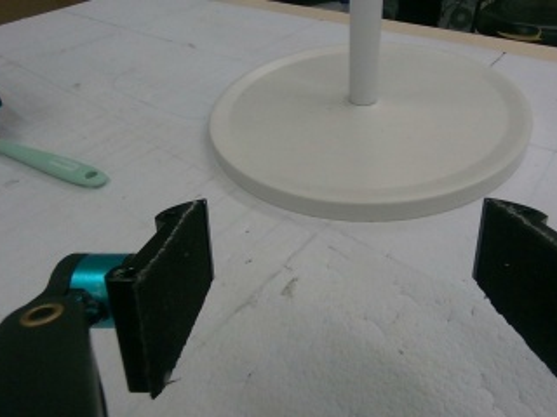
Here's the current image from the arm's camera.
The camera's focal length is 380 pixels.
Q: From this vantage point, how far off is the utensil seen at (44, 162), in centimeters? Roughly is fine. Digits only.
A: 25
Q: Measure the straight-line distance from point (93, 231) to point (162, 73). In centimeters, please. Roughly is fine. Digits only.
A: 20
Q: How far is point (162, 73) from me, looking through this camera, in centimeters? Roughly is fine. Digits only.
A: 35
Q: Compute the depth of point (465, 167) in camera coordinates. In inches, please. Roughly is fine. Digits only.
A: 8
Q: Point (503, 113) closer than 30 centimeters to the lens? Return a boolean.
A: true
